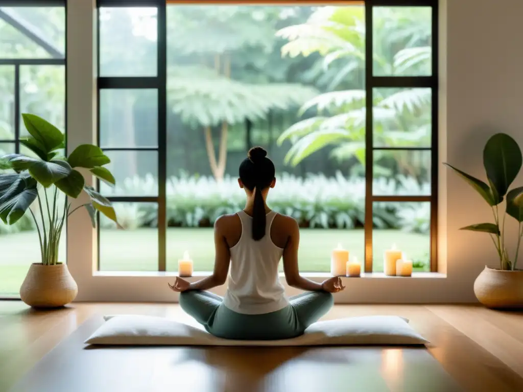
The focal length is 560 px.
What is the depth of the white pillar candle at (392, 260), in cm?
387.1
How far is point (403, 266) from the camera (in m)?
3.83
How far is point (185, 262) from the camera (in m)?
3.78
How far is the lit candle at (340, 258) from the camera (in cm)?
386.9
